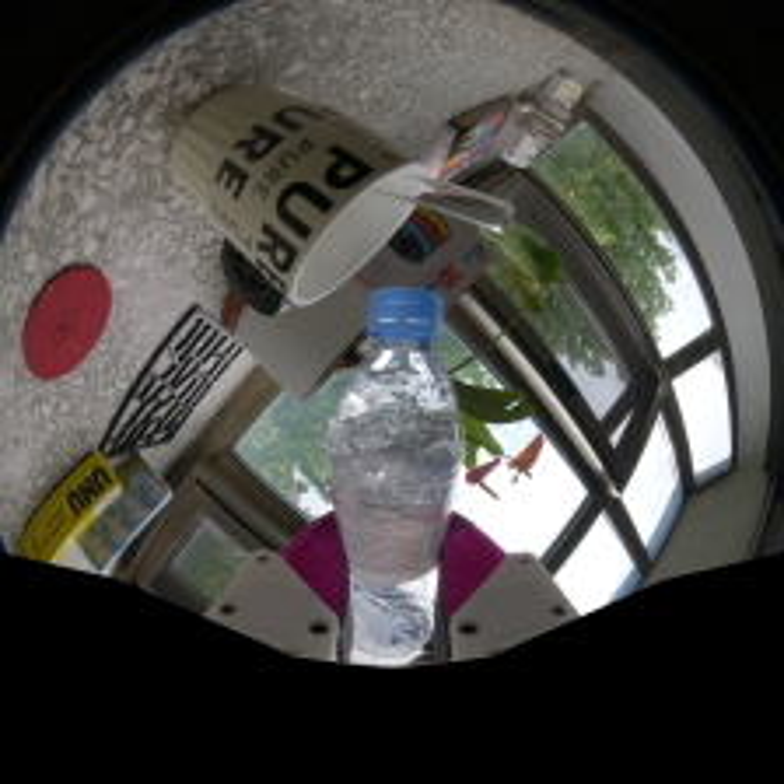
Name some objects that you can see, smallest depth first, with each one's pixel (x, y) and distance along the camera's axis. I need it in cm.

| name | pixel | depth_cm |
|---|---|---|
| white cup with lettering | [299, 187] | 8.4 |
| black tape roll | [246, 281] | 16.9 |
| black patterned trivet | [197, 351] | 33.2 |
| white cardboard box | [432, 250] | 42.3 |
| green potted plant | [530, 264] | 43.2 |

